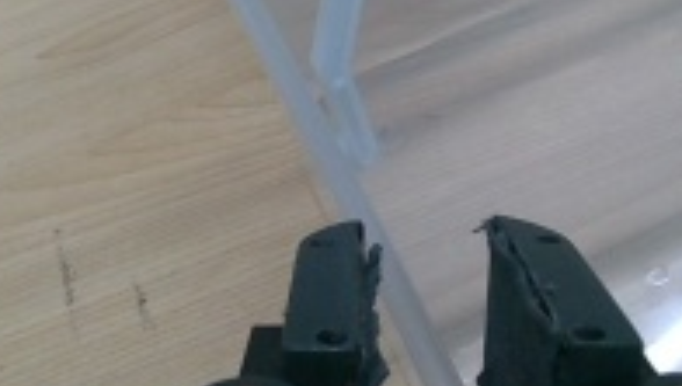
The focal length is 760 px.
Let me know the depth of the spot at pixel x=596, y=64.
24.9 cm
In this picture, how far from the camera is the spot at pixel x=474, y=147?
23.8 cm
What is the true 3D distance from the spot at pixel x=40, y=196 to the spot at pixel x=474, y=147?
14.4 cm
Give me the range from the camera to the spot at pixel x=40, y=196.
25.4 cm
Give me the range from the camera to the spot at pixel x=589, y=186.
22.4 cm
At what distance from the camera does the spot at pixel x=74, y=245 appear?
24.1 cm
